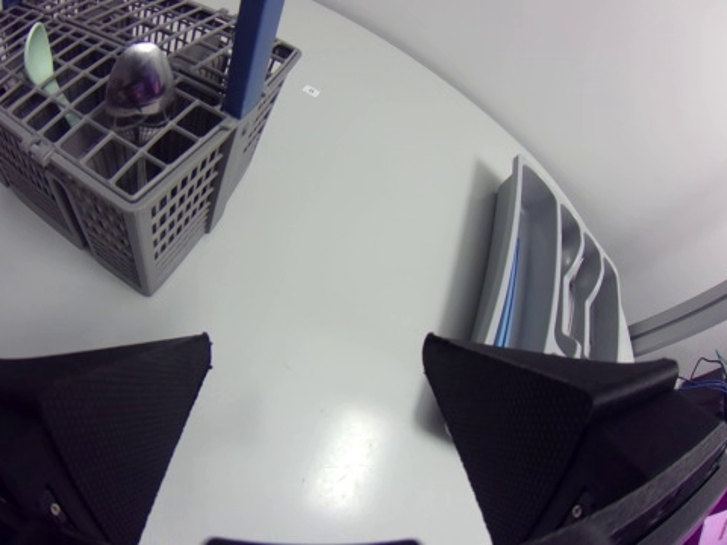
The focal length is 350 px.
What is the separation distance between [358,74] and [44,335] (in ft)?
1.464

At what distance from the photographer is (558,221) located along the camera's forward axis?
0.395m

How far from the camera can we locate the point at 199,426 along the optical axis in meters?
0.181

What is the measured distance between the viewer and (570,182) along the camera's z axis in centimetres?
61.5

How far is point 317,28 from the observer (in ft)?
1.367

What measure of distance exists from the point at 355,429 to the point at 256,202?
189mm

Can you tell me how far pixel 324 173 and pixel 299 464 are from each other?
24.3 cm

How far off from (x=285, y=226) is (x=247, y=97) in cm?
14.4

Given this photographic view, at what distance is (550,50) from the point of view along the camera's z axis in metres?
0.423

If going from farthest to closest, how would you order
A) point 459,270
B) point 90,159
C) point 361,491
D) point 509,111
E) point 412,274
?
point 509,111
point 459,270
point 412,274
point 361,491
point 90,159

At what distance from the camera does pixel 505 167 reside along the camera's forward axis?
0.496 meters

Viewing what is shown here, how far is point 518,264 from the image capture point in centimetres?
40.2

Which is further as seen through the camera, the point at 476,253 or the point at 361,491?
the point at 476,253

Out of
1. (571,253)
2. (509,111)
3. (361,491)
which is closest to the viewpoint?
(361,491)

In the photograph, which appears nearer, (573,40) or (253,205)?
(253,205)

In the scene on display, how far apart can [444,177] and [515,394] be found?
361 mm

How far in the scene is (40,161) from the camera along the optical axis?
0.277 ft

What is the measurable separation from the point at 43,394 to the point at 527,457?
0.296ft

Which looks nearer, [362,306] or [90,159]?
[90,159]

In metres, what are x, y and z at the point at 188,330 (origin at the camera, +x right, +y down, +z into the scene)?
(-0.111, 0.039, 0.200)

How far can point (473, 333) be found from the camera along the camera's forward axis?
0.314 m

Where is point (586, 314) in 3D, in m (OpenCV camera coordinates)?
(0.323, 0.063, 0.418)

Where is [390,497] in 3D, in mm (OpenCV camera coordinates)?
(25, 170, 221)
